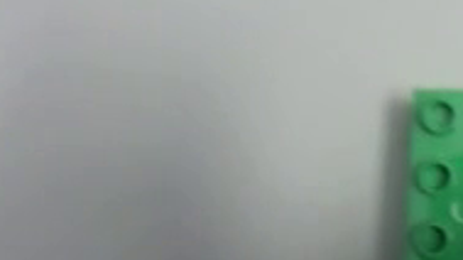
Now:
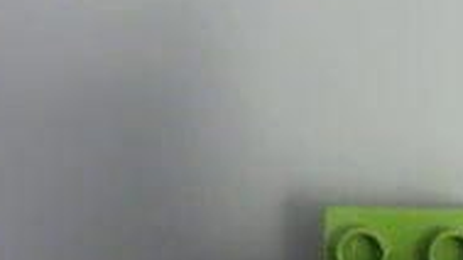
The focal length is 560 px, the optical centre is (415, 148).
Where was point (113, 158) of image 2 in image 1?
[37, 97]
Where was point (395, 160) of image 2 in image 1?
[182, 53]
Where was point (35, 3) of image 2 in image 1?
out of view
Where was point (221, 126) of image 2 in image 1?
[91, 60]
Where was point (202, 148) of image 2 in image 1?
[82, 76]
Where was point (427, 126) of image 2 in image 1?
[198, 28]
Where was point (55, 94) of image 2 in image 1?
[3, 70]
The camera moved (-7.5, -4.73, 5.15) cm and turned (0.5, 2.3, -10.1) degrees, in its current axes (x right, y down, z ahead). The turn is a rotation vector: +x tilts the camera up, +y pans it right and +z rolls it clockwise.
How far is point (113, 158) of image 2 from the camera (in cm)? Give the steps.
Same point in image 1: (37, 97)
Lens distortion: too large to triangulate
Depth ≈ 12.5 cm
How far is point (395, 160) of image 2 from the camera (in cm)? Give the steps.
Same point in image 1: (182, 53)
Lens distortion: too large to triangulate
Depth ≈ 12.1 cm
